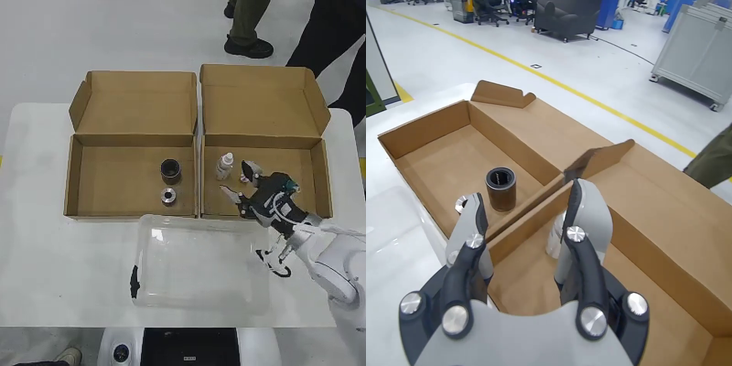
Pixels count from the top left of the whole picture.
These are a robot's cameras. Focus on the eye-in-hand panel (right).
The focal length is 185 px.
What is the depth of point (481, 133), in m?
0.475
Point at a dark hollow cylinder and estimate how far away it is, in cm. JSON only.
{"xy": [500, 189], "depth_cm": 30.0}
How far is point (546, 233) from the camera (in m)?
0.333
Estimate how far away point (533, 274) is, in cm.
29.3
